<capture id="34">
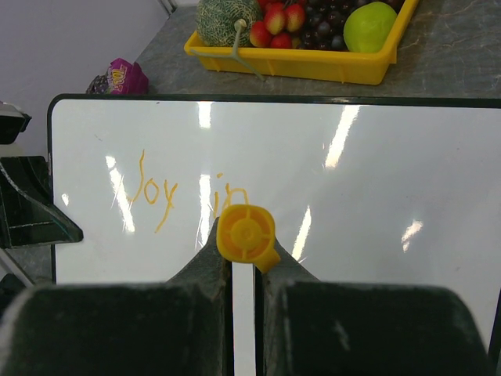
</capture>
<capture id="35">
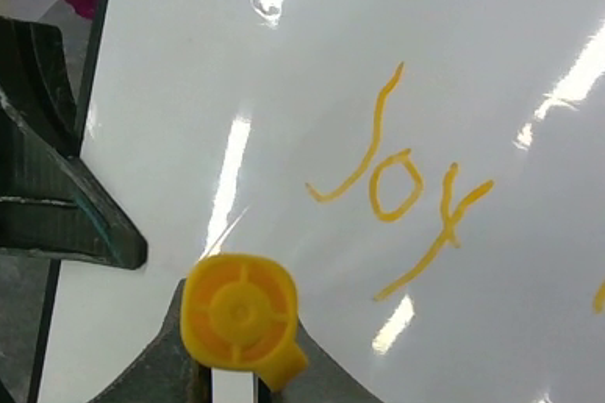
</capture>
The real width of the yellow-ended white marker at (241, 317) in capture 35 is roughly 1.6 centimeters.
